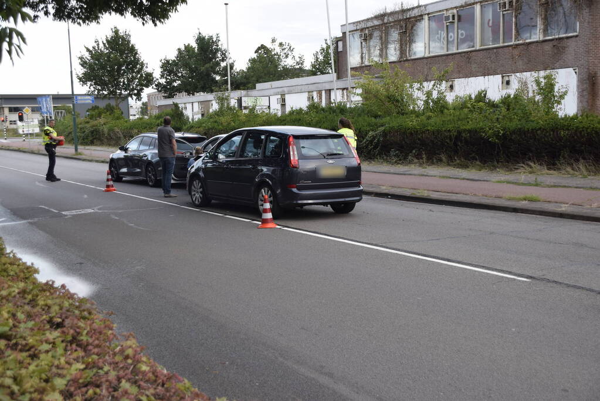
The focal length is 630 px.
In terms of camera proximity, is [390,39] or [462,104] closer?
[462,104]

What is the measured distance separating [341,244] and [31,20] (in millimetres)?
5360

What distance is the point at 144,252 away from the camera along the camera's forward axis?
8594 mm

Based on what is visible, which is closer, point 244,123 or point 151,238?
point 151,238

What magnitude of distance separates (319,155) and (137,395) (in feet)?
27.8

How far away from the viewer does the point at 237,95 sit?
54594 mm

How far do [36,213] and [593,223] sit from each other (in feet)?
34.4

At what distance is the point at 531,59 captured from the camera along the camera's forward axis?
2925cm

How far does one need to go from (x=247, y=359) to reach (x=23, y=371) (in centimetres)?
207

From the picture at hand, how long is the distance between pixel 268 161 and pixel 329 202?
130cm

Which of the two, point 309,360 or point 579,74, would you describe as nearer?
point 309,360

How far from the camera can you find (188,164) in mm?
17328

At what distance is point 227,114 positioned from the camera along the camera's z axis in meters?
32.8

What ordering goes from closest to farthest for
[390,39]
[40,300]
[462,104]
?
1. [40,300]
2. [462,104]
3. [390,39]

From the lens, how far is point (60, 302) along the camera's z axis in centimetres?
404

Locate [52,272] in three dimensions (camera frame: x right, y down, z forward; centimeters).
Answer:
(-291, 85, 745)

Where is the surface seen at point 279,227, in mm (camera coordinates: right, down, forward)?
(-338, 444, 10445)

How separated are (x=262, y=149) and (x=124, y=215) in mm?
3126

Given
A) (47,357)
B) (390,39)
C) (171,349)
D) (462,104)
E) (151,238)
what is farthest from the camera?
(390,39)

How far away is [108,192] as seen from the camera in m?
16.7

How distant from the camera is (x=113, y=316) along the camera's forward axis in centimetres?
570

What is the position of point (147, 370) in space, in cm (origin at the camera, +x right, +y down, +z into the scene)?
(-74, 83, 309)

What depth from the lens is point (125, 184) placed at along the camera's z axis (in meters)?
19.3
